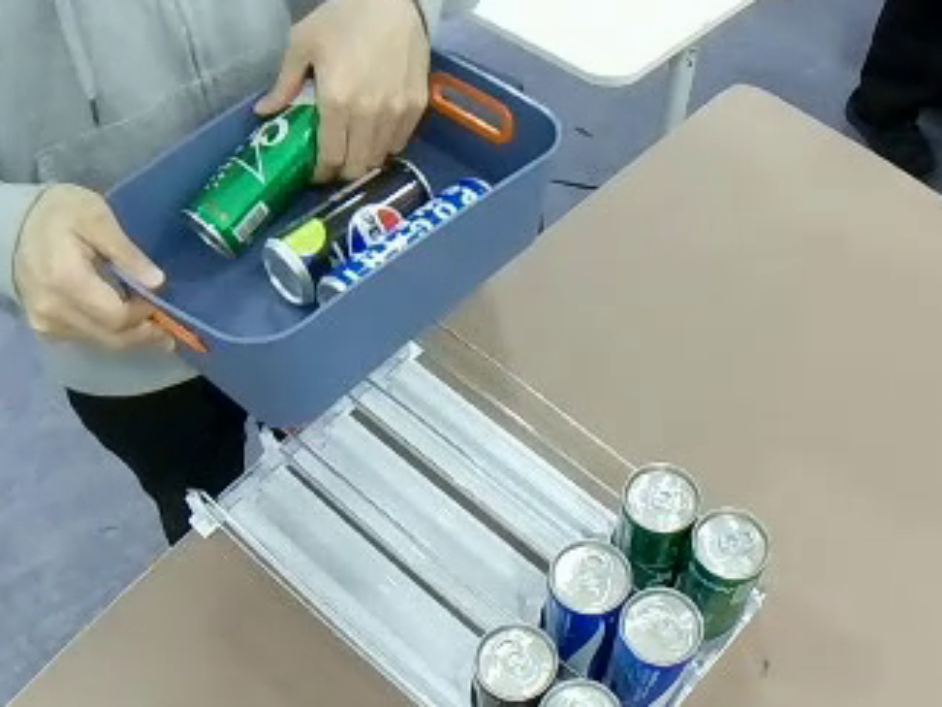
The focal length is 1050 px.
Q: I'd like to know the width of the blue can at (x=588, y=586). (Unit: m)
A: About 0.04m.
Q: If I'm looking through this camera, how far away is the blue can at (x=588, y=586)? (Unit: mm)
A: About 642mm.
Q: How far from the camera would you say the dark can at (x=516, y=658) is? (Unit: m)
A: About 0.63m.
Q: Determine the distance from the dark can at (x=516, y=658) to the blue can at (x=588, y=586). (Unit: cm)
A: About 6cm.
